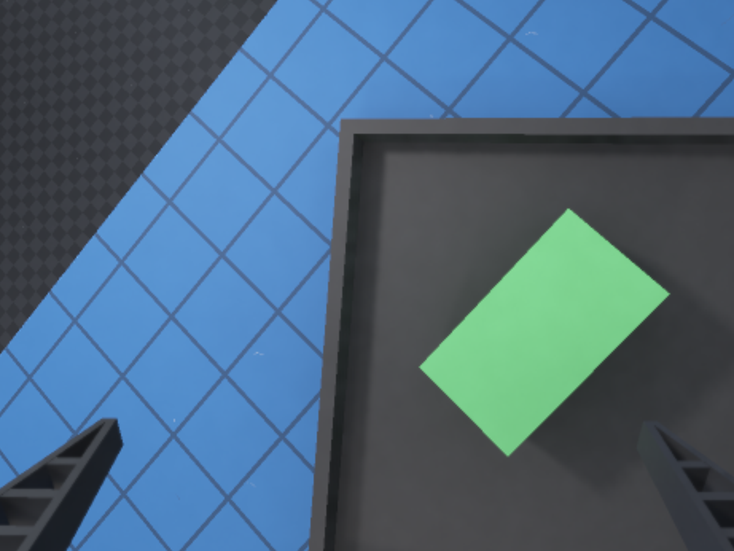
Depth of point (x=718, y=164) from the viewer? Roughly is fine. about 7 in
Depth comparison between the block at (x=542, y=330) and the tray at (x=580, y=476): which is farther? the tray
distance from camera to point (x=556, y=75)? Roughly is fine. about 8 in
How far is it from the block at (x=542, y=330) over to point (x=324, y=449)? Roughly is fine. about 4 in
